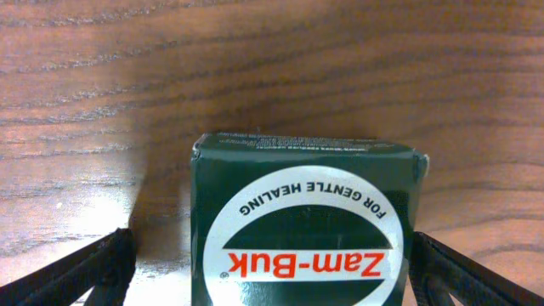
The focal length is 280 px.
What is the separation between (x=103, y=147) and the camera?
93mm

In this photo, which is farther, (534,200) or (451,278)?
(534,200)

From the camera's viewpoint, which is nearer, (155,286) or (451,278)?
(451,278)

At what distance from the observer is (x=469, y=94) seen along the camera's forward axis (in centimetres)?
9.8

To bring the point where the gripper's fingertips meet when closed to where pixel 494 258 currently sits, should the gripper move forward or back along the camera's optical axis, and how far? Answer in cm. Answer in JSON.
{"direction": "forward", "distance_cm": 1.8}

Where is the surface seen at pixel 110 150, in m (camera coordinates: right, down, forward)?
(-0.054, 0.000, 0.093)

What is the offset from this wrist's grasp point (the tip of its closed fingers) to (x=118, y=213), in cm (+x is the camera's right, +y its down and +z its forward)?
(-5.4, -1.3, 0.3)

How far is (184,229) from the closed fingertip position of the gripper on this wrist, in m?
0.032

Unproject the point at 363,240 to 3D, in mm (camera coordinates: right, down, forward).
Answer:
(25, 24, 75)

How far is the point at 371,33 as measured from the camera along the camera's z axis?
9.1 centimetres

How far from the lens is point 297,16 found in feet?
0.291

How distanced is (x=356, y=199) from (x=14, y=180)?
11.1 cm

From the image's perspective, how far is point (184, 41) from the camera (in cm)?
8.8

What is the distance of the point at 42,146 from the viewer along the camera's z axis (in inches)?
3.59

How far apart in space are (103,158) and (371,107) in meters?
0.094

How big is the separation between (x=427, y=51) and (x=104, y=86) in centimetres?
10.8

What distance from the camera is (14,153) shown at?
9.1cm

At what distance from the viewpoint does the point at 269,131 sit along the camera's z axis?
96 millimetres

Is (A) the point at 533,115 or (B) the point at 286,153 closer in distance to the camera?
(B) the point at 286,153

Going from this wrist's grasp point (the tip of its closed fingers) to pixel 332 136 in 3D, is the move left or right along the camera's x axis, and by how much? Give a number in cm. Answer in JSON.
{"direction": "right", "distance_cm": 2.2}

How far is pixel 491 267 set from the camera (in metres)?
0.113

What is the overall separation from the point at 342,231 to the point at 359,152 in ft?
0.071

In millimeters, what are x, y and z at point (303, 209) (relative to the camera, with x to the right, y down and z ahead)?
(9, 15, 72)

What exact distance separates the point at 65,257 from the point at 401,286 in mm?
92

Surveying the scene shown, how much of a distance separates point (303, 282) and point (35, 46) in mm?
108
